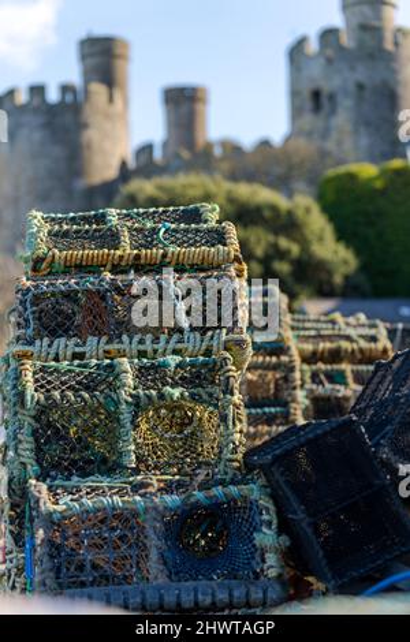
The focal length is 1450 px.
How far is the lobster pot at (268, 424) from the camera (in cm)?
688.3
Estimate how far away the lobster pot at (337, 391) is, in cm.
757.0
